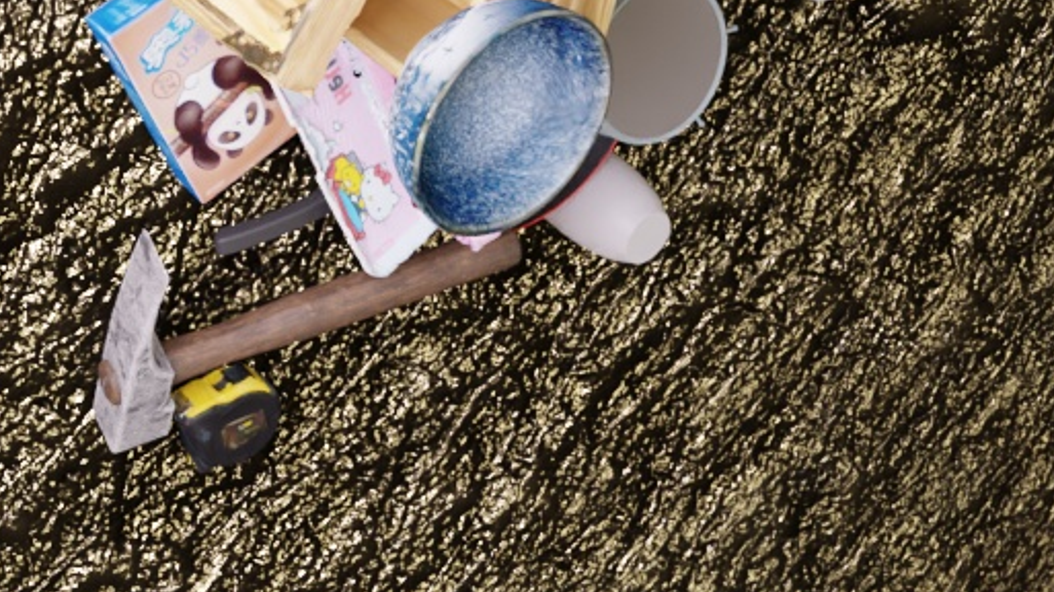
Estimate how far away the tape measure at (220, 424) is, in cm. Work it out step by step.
Edges: (180, 437), (277, 395)
Actual size across the line of sight ≈ 7.2 cm
Apparent size = √((277 - 180)² + (437 - 395)²) = 106 px
Focal length ≈ 1890 px
Depth = focal length × actual size / apparent size = 1890 × 7.2 / 106 = 128.4 cm
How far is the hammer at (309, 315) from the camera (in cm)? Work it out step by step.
Edges: (102, 435), (516, 234)
Actual size across the line of sight ≈ 29.4 cm
Apparent size = √((516 - 102)² + (435 - 234)²) = 460 px
Depth = focal length × actual size / apparent size = 1890 × 29.4 / 460 = 120.8 cm
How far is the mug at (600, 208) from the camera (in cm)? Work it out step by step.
Edges: (581, 184), (654, 257)
Actual size across the line of sight ≈ 7.7 cm
Apparent size = √((654 - 581)² + (257 - 184)²) = 103 px
Depth = focal length × actual size / apparent size = 1890 × 7.7 / 103 = 141.3 cm
